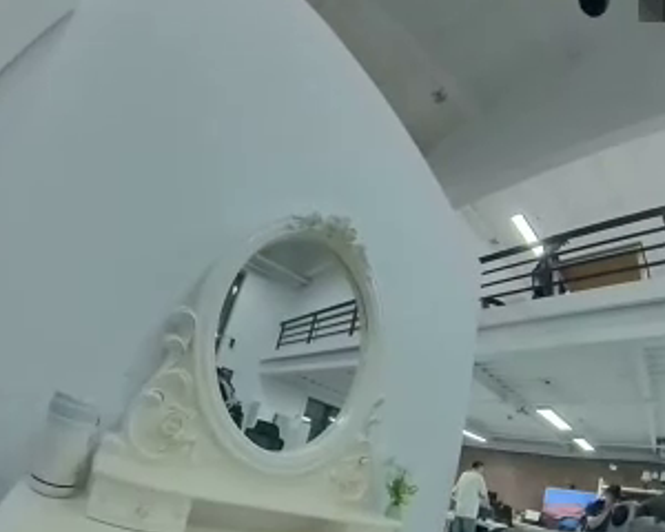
<question>how far away is pixel (271,437) from the camera in this shot
Reply in plain English.</question>
<answer>It's 72.9 centimeters away.</answer>
<question>Tell me if pixel (27,377) is beyond 29 centimeters from the camera. (yes/no)</question>
<answer>Yes.</answer>
<question>how far is pixel (224,238) from pixel (271,437) in real life
Reply in plain English.</question>
<answer>I get 52.0 centimeters.</answer>
